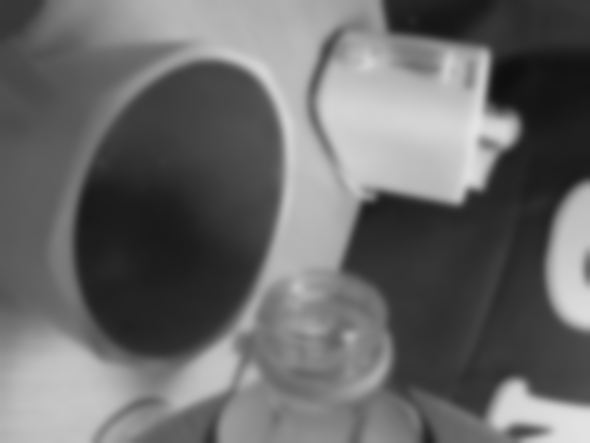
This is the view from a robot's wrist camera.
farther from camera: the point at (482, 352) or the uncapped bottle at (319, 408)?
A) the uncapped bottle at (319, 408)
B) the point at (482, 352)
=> B) the point at (482, 352)
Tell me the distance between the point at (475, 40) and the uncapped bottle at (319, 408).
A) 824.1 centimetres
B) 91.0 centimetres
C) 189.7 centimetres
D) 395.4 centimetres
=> B) 91.0 centimetres
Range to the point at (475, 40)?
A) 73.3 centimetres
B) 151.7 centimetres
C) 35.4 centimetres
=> A) 73.3 centimetres
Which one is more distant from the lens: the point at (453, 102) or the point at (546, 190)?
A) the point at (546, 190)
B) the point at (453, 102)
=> A) the point at (546, 190)
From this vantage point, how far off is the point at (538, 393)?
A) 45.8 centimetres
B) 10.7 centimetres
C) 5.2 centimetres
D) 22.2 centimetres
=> A) 45.8 centimetres
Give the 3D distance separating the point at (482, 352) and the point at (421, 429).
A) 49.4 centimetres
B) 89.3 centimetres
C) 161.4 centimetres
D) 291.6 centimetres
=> A) 49.4 centimetres
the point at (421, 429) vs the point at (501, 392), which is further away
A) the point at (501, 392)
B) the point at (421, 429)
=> A) the point at (501, 392)
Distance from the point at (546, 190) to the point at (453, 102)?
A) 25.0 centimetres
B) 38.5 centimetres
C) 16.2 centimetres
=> B) 38.5 centimetres
